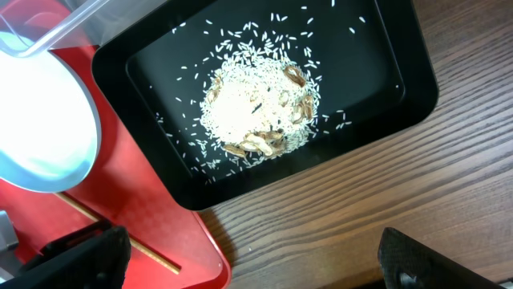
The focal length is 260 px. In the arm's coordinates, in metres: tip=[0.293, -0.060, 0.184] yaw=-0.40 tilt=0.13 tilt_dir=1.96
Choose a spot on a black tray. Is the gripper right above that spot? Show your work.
Black tray: at (378, 84)
Going straight down, the gripper lands at: (271, 118)
Error right in the image ≈ 0.103 m
Error up in the image ≈ 0.036 m
Image right, in the arm's axes = (cos(yaw), sin(yaw)) = (cos(-0.40), sin(-0.40)) = (0.921, -0.389)
Image up, in the arm's axes = (-sin(yaw), cos(yaw)) = (0.389, 0.921)
Move = error right · image right + error up · image up = 0.103 · (0.921, -0.389) + 0.036 · (0.389, 0.921) = (0.109, -0.007) m
Target = tip + move = (0.293, -0.060) + (0.109, -0.007) = (0.402, -0.067) m
Length of the move = √(0.109² + (-0.007)²) = 0.109 m
Lined up (within 0.02 m)? 0.109 ≥ 0.02, so no
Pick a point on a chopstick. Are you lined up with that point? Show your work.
Chopstick: at (145, 250)
Going straight down, the gripper lands at: (271, 118)
Error right in the image ≈ -0.170 m
Error up in the image ≈ -0.194 m
Image right, in the arm's axes = (cos(yaw), sin(yaw)) = (cos(-0.40), sin(-0.40)) = (0.921, -0.389)
Image up, in the arm's axes = (-sin(yaw), cos(yaw)) = (0.389, 0.921)
Move = error right · image right + error up · image up = -0.170 · (0.921, -0.389) + (-0.194) · (0.389, 0.921) = (-0.232, -0.113) m
Target = tip + move = (0.293, -0.060) + (-0.232, -0.113) = (0.061, -0.173) m
Length of the move = √((-0.232)² + (-0.113)²) = 0.258 m
Lined up (within 0.02 m)? 0.258 ≥ 0.02, so no
